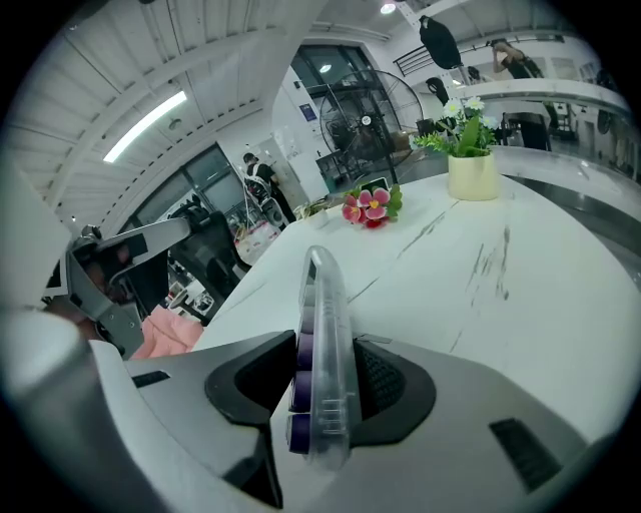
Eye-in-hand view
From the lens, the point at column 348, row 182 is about 3.220 m away.
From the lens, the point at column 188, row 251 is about 0.664 m away.
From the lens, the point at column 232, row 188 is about 2.890 m away.
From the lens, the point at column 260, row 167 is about 2.025 m away.
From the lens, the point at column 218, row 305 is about 0.850 m away.
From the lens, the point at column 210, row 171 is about 2.567 m away.
